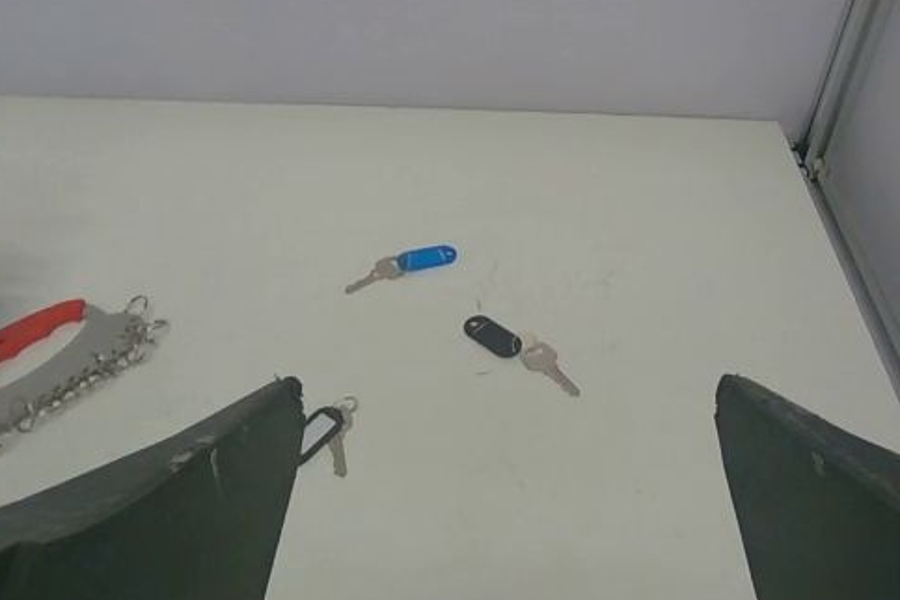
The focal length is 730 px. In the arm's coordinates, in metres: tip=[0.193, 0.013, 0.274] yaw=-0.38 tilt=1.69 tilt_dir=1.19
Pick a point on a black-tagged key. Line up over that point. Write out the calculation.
Black-tagged key: pixel (481, 328)
Spot straight below the gripper: below the picture
Error right in the picture ≈ -0.017 m
Error up in the picture ≈ 0.273 m
Picture right, in the arm's axes = (cos(yaw), sin(yaw)) = (cos(-0.38), sin(-0.38)) = (0.929, -0.371)
Picture up, in the arm's axes = (-sin(yaw), cos(yaw)) = (0.371, 0.929)
Move = error right × picture right + error up × picture up = -0.017 × (0.929, -0.371) + 0.273 × (0.371, 0.929) = (0.085, 0.260) m
New position = tip + move = (0.193, 0.013) + (0.085, 0.260) = (0.278, 0.273) m
Length of the move = √(0.085² + 0.260²) = 0.274 m
Lined up before moving (within 0.02 m)? 0.274 ≥ 0.02, so no
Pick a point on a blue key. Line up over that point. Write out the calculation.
Blue key: pixel (427, 258)
Spot straight below the gripper: below the picture
Error right in the picture ≈ -0.061 m
Error up in the picture ≈ 0.348 m
Picture right, in the arm's axes = (cos(yaw), sin(yaw)) = (cos(-0.38), sin(-0.38)) = (0.929, -0.371)
Picture up, in the arm's axes = (-sin(yaw), cos(yaw)) = (0.371, 0.929)
Move = error right × picture right + error up × picture up = -0.061 × (0.929, -0.371) + 0.348 × (0.371, 0.929) = (0.072, 0.346) m
New position = tip + move = (0.193, 0.013) + (0.072, 0.346) = (0.265, 0.359) m
Length of the move = √(0.072² + 0.346²) = 0.353 m
Lined up before moving (within 0.02 m)? 0.353 ≥ 0.02, so no
